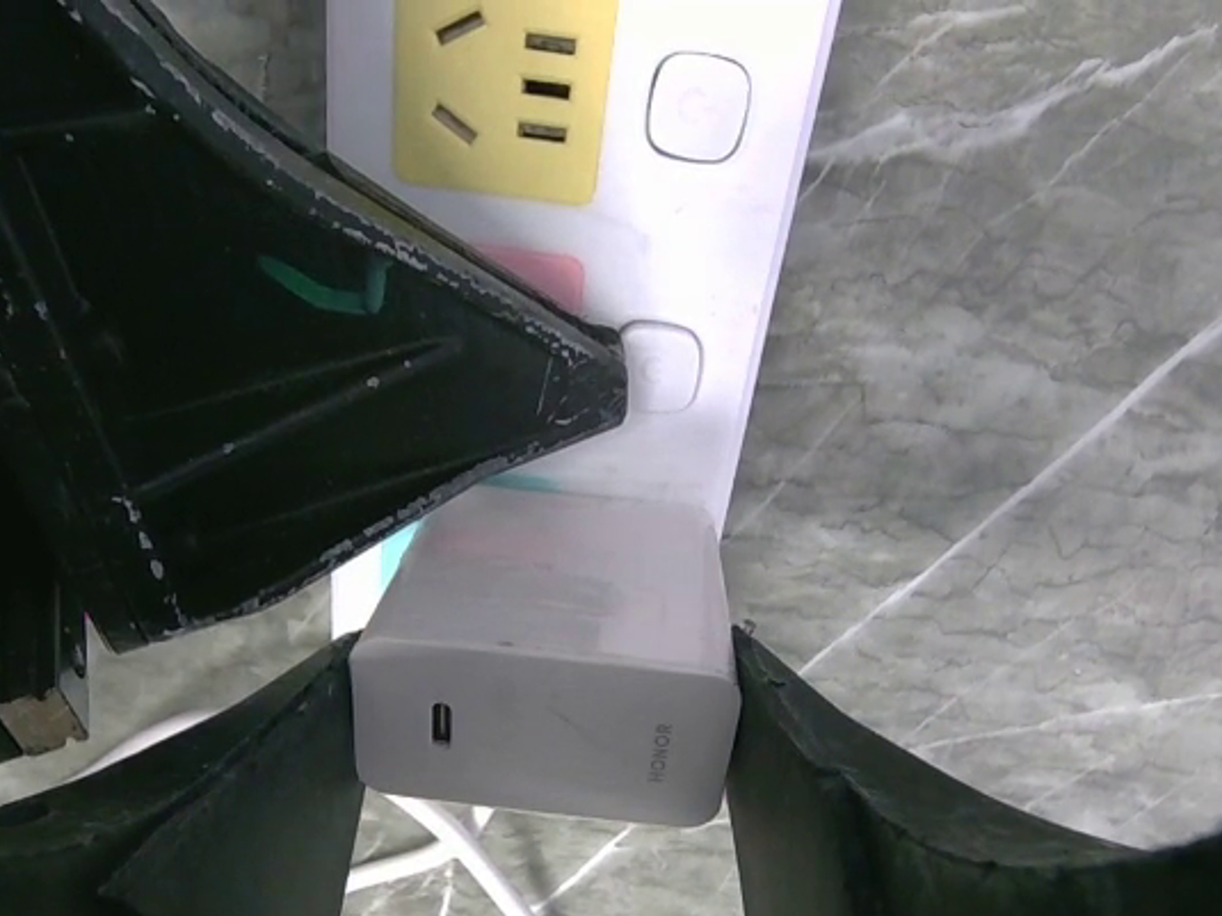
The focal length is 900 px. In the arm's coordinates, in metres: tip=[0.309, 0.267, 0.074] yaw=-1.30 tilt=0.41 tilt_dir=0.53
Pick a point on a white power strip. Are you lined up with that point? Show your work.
White power strip: pixel (757, 183)
Going straight down, the gripper lands at: (544, 655)
Offset right in the image ≈ 0.031 m
Offset up in the image ≈ 0.070 m
Image right, in the arm's axes = (cos(yaw), sin(yaw)) = (cos(-1.30), sin(-1.30)) = (0.267, -0.964)
Image up, in the arm's axes = (-sin(yaw), cos(yaw)) = (0.964, 0.267)
Move = offset right × image right + offset up × image up = 0.031 × (0.267, -0.964) + 0.070 × (0.964, 0.267) = (0.076, -0.011) m
Goal = tip + move = (0.309, 0.267) + (0.076, -0.011) = (0.385, 0.256) m
Length of the move = √(0.076² + (-0.011)²) = 0.077 m
Lined up (within 0.02 m)? 0.077 ≥ 0.02, so no
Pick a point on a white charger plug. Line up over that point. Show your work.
White charger plug: pixel (549, 661)
Going straight down, the gripper lands at: (544, 655)
Offset right in the image ≈ 0.004 m
Offset up in the image ≈ 0.014 m
Image right, in the arm's axes = (cos(yaw), sin(yaw)) = (cos(-1.30), sin(-1.30)) = (0.267, -0.964)
Image up, in the arm's axes = (-sin(yaw), cos(yaw)) = (0.964, 0.267)
Move = offset right × image right + offset up × image up = 0.004 × (0.267, -0.964) + 0.014 × (0.964, 0.267) = (0.015, 0.000) m
Goal = tip + move = (0.309, 0.267) + (0.015, 0.000) = (0.324, 0.267) m
Length of the move = √(0.015² + 0.000²) = 0.015 m
Lined up already (within 0.02 m)? 0.015 < 0.02, so yes
